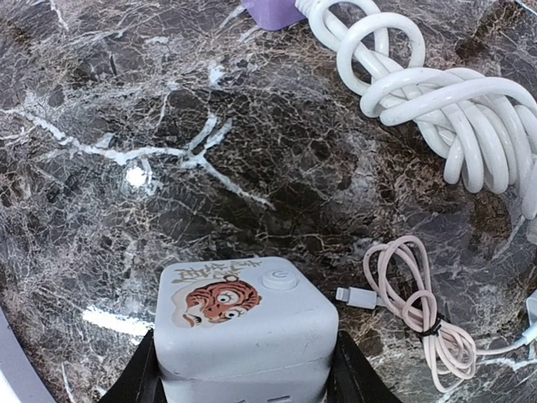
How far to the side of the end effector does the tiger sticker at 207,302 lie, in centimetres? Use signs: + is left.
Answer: 1.6
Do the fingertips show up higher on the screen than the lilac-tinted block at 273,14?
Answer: nope
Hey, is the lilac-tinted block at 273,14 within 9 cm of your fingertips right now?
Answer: nope
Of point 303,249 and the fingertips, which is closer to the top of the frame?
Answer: point 303,249
